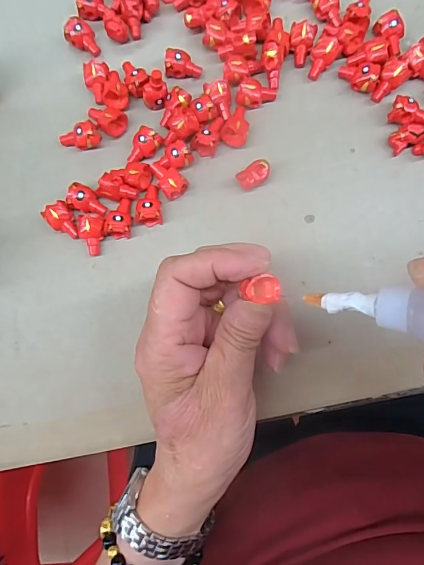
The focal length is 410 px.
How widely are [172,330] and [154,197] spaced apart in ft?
0.356

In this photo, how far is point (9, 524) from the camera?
508 millimetres

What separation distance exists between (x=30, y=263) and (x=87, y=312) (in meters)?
0.050

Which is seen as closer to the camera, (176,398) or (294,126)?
(176,398)

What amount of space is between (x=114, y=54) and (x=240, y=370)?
23.3 cm

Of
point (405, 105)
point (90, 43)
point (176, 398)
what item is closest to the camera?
point (176, 398)

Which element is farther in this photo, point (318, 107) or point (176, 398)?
point (318, 107)

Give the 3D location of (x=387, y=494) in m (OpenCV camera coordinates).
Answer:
(0.109, 0.132, 0.253)

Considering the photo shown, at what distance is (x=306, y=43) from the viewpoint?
0.863ft

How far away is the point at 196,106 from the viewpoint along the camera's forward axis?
258 mm

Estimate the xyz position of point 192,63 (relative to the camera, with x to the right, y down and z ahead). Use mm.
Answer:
(-13, -145, 269)

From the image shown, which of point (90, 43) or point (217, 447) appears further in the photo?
point (90, 43)

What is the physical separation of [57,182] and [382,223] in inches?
8.26

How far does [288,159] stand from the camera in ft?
0.865

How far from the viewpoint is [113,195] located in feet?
0.839

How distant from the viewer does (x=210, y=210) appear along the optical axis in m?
0.262

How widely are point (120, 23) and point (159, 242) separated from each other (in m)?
0.149

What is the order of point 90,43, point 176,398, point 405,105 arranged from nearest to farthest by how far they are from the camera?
point 176,398 → point 405,105 → point 90,43

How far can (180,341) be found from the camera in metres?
0.184

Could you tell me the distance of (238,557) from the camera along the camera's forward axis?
0.249 meters

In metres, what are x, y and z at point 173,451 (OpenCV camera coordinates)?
(-0.018, 0.079, 0.190)

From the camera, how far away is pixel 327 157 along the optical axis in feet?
0.857

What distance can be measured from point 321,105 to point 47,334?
229mm
